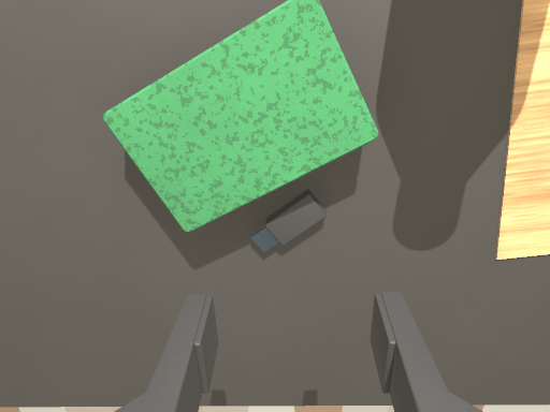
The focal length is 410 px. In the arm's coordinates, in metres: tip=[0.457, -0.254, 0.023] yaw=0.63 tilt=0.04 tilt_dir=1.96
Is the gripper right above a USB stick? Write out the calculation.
USB stick: pixel (290, 221)
Going straight down, the gripper lands at: (288, 191)
Offset right in the picture: about 0.001 m
Offset up in the picture: about -0.014 m
Picture right, in the arm's axes = (cos(yaw), sin(yaw)) = (cos(0.63), sin(0.63)) = (0.808, 0.589)
Picture up, in the arm's axes = (-sin(yaw), cos(yaw)) = (-0.589, 0.808)
Move = offset right * picture right + offset up * picture up = 0.001 * (0.808, 0.589) + (-0.014) * (-0.589, 0.808) = (0.009, -0.011) m
New position = tip + move = (0.457, -0.254) + (0.009, -0.011) = (0.466, -0.265) m
Length of the move = sqrt(0.009^2 + (-0.011)^2) = 0.014 m
Lined up (within 0.02 m)? 0.014 < 0.02, so yes
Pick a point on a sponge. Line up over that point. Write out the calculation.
Sponge: pixel (245, 116)
Going straight down, the gripper lands at: (288, 191)
Offset right in the picture: about -0.017 m
Offset up in the picture: about 0.047 m
Picture right, in the arm's axes = (cos(yaw), sin(yaw)) = (cos(0.63), sin(0.63)) = (0.808, 0.589)
Picture up, in the arm's axes = (-sin(yaw), cos(yaw)) = (-0.589, 0.808)
Move = offset right * picture right + offset up * picture up = -0.017 * (0.808, 0.589) + 0.047 * (-0.589, 0.808) = (-0.041, 0.028) m
New position = tip + move = (0.457, -0.254) + (-0.041, 0.028) = (0.416, -0.226) m
Length of the move = sqrt((-0.041)^2 + 0.028^2) = 0.050 m
Lined up already (within 0.02 m)? 0.050 >= 0.02, so no
